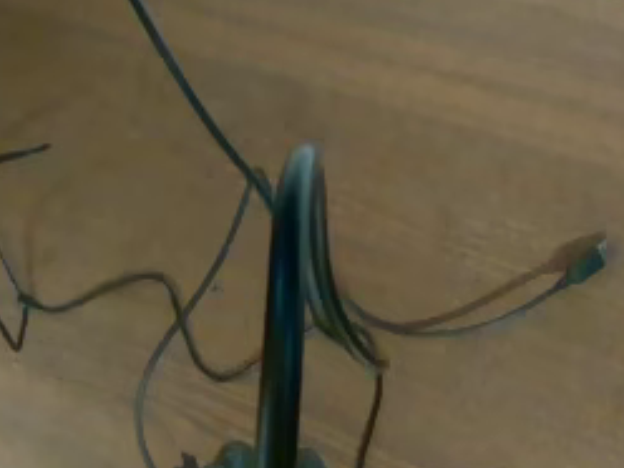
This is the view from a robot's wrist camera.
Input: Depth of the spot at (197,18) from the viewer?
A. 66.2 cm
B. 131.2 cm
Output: A
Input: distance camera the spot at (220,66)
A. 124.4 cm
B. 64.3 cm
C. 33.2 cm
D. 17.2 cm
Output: B
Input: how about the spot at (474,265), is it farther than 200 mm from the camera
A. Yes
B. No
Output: A
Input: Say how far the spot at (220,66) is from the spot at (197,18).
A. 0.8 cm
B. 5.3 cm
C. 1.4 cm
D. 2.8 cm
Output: B
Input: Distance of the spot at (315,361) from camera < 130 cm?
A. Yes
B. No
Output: A
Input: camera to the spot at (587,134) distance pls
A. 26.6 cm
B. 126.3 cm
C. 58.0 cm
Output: C
